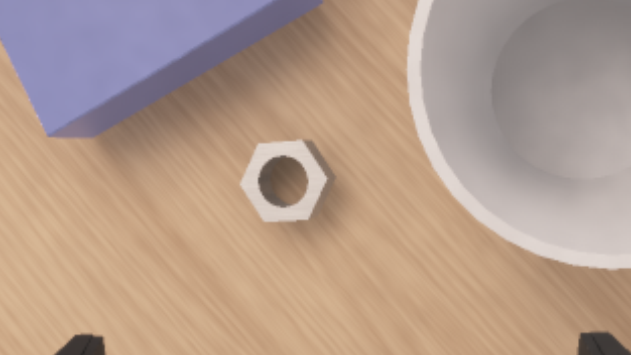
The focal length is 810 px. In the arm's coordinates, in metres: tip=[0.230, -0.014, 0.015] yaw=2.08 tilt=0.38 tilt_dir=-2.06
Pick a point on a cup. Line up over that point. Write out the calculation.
Cup: at (625, 59)
Spot straight below the gripper: (410, 268)
Offset right in the image ~ 0.066 m
Offset up in the image ~ 0.066 m
Image right, in the arm's axes = (cos(yaw), sin(yaw)) = (cos(2.08), sin(2.08)) = (-0.487, 0.873)
Image up, in the arm's axes = (-sin(yaw), cos(yaw)) = (-0.873, -0.487)
Move = offset right * image right + offset up * image up = 0.066 * (-0.487, 0.873) + 0.066 * (-0.873, -0.487) = (-0.090, 0.025) m
New position = tip + move = (0.230, -0.014) + (-0.090, 0.025) = (0.140, 0.011) m
Distance to move = sqrt((-0.090)**2 + 0.025**2) = 0.093 m
Already lined up (within 0.02 m)? 0.093 >= 0.02, so no
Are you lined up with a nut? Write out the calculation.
Nut: at (263, 186)
Spot straight below the gripper: (410, 268)
Offset right in the image ~ -0.048 m
Offset up in the image ~ 0.028 m
Image right, in the arm's axes = (cos(yaw), sin(yaw)) = (cos(2.08), sin(2.08)) = (-0.487, 0.873)
Image up, in the arm's axes = (-sin(yaw), cos(yaw)) = (-0.873, -0.487)
Move = offset right * image right + offset up * image up = -0.048 * (-0.487, 0.873) + 0.028 * (-0.873, -0.487) = (-0.001, -0.056) m
New position = tip + move = (0.230, -0.014) + (-0.001, -0.056) = (0.229, -0.070) m
Distance to move = sqrt((-0.001)**2 + (-0.056)**2) = 0.056 m
Lined up (within 0.02 m)? 0.056 >= 0.02, so no
